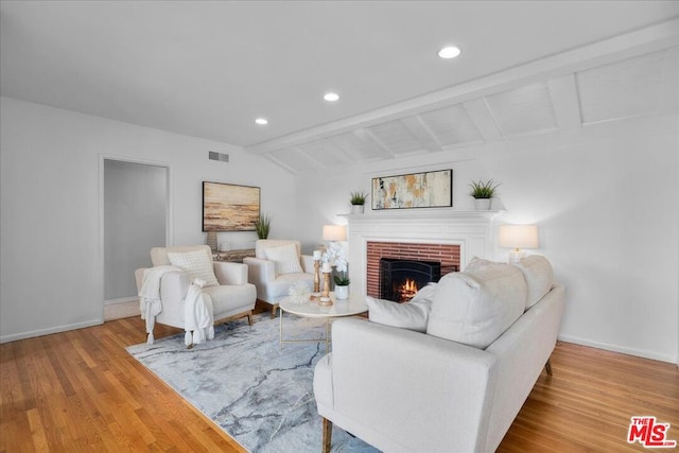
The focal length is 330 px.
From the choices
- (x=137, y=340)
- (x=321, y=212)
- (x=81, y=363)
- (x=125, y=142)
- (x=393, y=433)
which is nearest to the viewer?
(x=393, y=433)

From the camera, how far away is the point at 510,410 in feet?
5.04

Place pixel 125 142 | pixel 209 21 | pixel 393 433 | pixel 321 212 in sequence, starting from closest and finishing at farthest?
pixel 393 433 < pixel 209 21 < pixel 125 142 < pixel 321 212

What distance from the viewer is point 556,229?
3406 mm

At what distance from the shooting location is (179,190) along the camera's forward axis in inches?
181

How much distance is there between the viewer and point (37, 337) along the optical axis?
3461 millimetres

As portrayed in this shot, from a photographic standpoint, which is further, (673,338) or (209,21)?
(673,338)

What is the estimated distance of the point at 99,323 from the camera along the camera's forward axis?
12.8 ft

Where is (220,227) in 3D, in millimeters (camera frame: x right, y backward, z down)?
(-1800, -4961, 16)

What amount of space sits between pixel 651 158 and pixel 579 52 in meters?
1.38

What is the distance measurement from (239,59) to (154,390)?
8.30ft

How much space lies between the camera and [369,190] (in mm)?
5012

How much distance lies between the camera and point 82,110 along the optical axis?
12.1ft

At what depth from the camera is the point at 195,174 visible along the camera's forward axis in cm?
476

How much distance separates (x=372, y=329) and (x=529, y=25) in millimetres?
2115

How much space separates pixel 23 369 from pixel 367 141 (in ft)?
13.8

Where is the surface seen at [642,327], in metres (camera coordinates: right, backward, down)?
(2.75, -2.98, 0.91)

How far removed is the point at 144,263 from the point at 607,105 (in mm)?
6175

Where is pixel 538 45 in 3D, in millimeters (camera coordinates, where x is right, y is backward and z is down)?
(1392, -2303, -1270)

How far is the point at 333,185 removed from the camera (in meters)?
5.47

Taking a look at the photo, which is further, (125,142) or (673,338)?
(125,142)

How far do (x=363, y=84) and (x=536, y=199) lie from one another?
2222 millimetres

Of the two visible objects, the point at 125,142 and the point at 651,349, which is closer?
the point at 651,349
